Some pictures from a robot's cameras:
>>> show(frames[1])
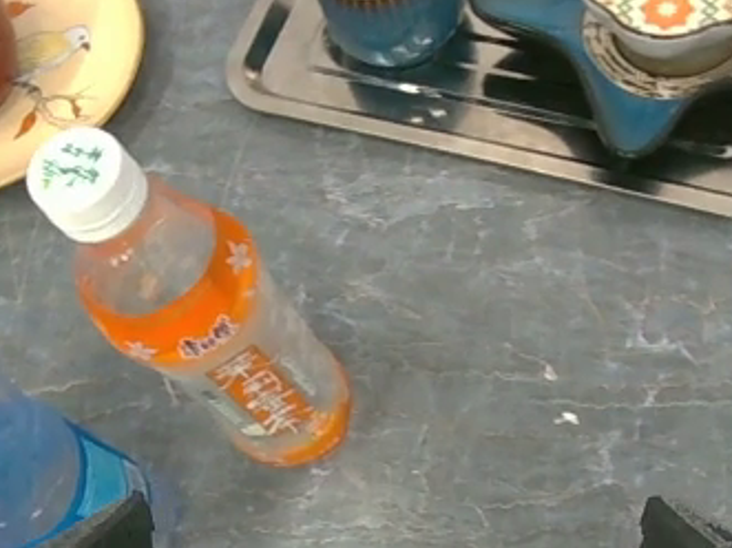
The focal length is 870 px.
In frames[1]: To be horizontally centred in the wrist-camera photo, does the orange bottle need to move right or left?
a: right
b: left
a
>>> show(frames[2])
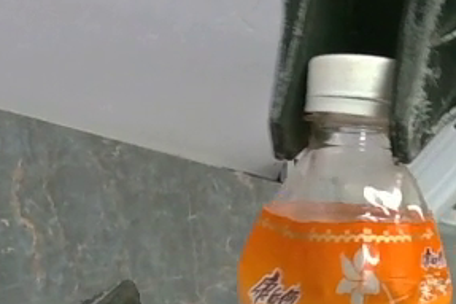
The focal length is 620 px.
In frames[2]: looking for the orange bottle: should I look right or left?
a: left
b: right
b
